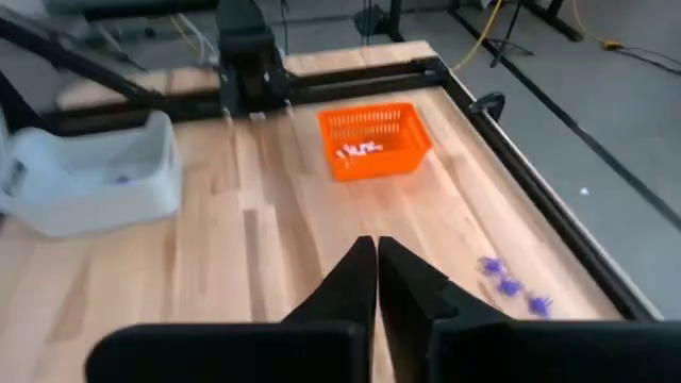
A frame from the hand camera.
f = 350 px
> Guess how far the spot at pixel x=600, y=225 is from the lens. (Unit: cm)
152.5 cm
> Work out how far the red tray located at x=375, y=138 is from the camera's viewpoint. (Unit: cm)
57.9 cm
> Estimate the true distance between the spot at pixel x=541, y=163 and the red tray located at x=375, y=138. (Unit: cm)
152.2 cm
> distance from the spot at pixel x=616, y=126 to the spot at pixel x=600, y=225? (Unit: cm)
81.9 cm
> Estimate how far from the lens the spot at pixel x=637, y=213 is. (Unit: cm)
157.0 cm
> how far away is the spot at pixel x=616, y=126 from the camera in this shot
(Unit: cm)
197.8 cm
